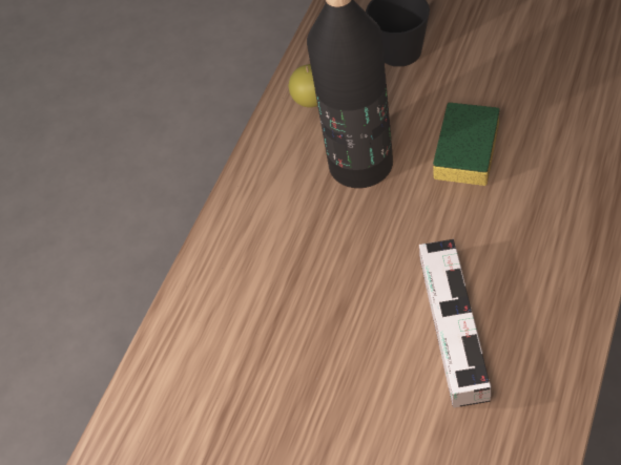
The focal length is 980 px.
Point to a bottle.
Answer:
(351, 88)

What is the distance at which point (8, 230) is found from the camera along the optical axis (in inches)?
95.21

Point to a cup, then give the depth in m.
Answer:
(400, 18), 1.429 m

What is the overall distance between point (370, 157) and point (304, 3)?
1594 millimetres

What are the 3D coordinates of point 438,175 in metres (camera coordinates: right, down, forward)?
(0.168, -0.074, 1.286)

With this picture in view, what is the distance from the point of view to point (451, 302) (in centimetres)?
114.5

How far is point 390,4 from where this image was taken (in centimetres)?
141.2

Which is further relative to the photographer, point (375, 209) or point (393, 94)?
point (393, 94)

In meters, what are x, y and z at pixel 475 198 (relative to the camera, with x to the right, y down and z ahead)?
(0.214, -0.044, 1.271)

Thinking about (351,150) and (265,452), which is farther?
(351,150)

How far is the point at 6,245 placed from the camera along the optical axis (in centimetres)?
239.3

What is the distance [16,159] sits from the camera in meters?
2.550

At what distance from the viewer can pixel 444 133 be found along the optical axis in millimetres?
1295

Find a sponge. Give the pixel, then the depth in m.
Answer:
[467, 144], 1.280 m

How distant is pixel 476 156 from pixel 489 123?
5.9cm

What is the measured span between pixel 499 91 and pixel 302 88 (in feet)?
0.908

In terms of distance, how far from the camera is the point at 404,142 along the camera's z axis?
133.9 cm

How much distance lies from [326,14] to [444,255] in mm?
320

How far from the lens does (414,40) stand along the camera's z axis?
1371 millimetres

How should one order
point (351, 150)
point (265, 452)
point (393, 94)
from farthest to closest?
point (393, 94)
point (351, 150)
point (265, 452)

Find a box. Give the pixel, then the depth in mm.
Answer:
[454,324], 1129 mm
